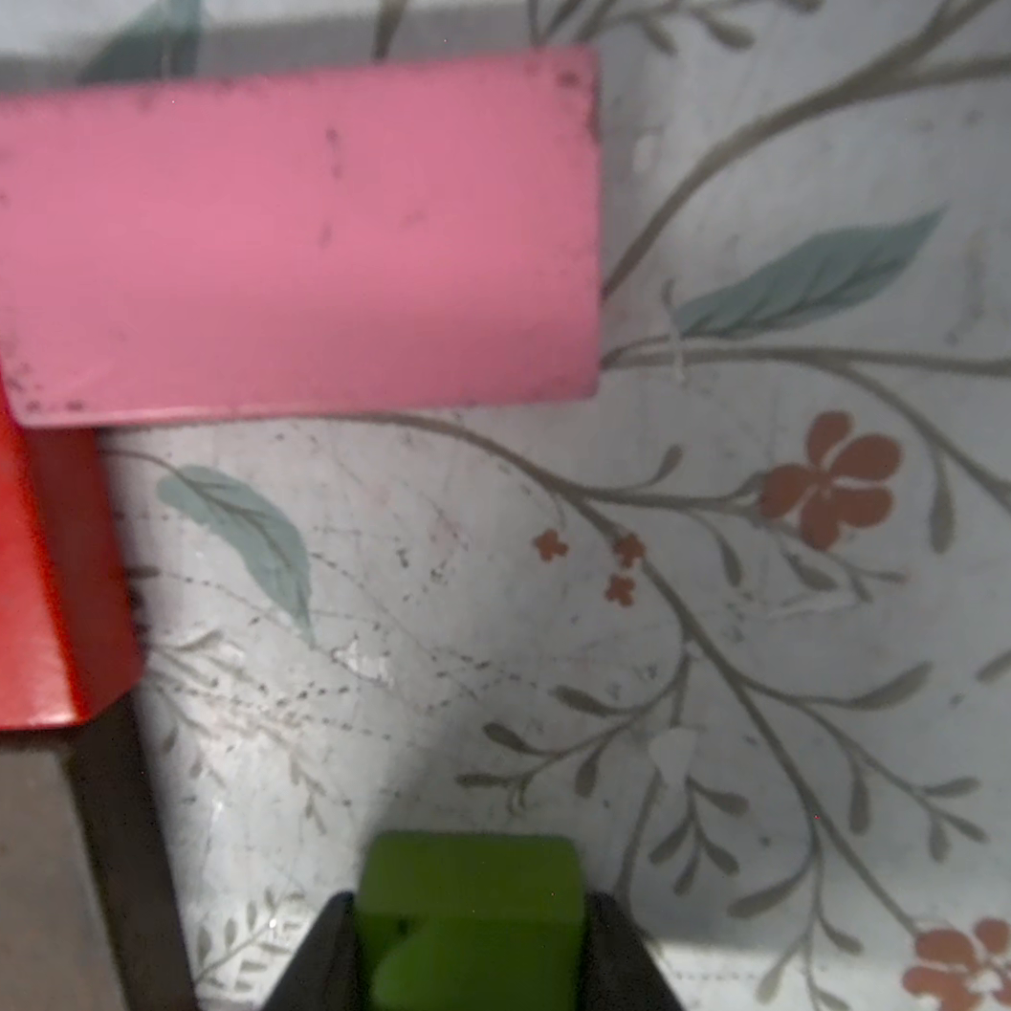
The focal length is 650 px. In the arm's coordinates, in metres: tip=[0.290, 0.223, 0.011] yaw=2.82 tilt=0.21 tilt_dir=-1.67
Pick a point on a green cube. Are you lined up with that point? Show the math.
Green cube: at (471, 960)
Spot straight below the gripper: (483, 930)
Gap right in the image ≈ -0.001 m
Gap up in the image ≈ 0.006 m, ignoring height (the point only appears below the landing spot because of the viewpoint)
Image right, in the arm's axes = (cos(yaw), sin(yaw)) = (cos(2.82), sin(2.82)) = (-0.949, 0.316)
Image up, in the arm's axes = (-sin(yaw), cos(yaw)) = (-0.316, -0.949)
Move = gap right × image right + gap up × image up = -0.001 × (-0.949, 0.316) + 0.006 × (-0.316, -0.949) = (-0.001, -0.006) m
Target = tip + move = (0.290, 0.223) + (-0.001, -0.006) = (0.289, 0.217) m
Length of the move = √((-0.001)² + (-0.006)²) = 0.006 m
Lined up (within 0.02 m)? 0.006 < 0.02, so yes
